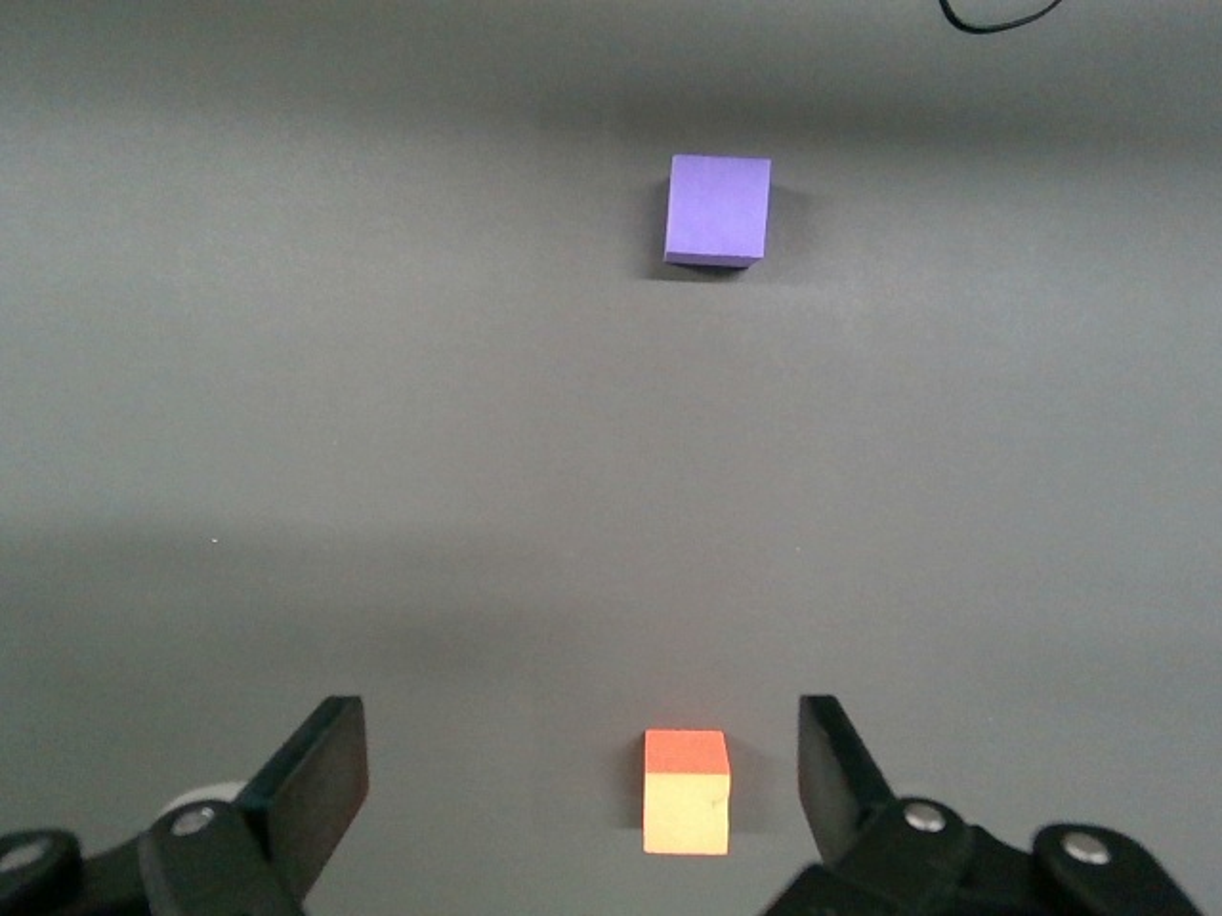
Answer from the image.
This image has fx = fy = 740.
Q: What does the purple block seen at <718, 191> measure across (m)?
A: Something like 0.061 meters.
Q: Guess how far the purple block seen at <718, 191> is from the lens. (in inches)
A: Approximately 18.1 inches.
